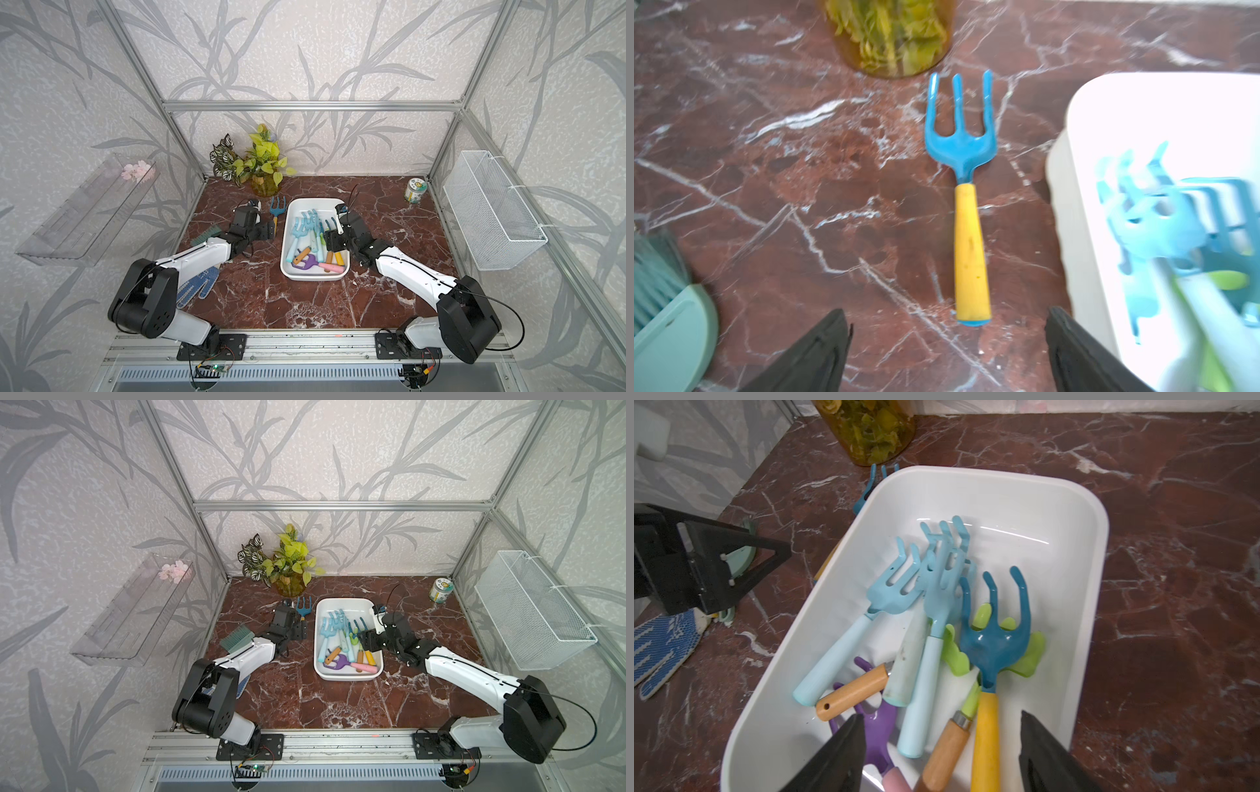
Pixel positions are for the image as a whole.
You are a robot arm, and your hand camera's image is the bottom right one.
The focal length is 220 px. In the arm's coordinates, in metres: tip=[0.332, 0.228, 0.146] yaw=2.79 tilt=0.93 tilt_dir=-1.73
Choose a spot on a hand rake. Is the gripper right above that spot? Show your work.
Hand rake: pixel (873, 477)
Spot straight below the gripper: (974, 715)
Gap right in the picture ≈ -0.154 m
Gap up in the picture ≈ 0.343 m
Picture right, in the arm's axes = (cos(yaw), sin(yaw)) = (cos(2.79), sin(2.79)) = (-0.939, 0.344)
Picture up, in the arm's axes = (-sin(yaw), cos(yaw)) = (-0.344, -0.939)
Move = gap right × picture right + gap up × picture up = -0.154 × (-0.939, 0.344) + 0.343 × (-0.344, -0.939) = (0.027, -0.375) m
Goal = tip + move = (0.332, 0.228) + (0.027, -0.375) = (0.359, -0.147) m
Length of the move = √(0.027² + (-0.375)²) = 0.376 m
Lined up (within 0.02 m)? 0.376 ≥ 0.02, so no
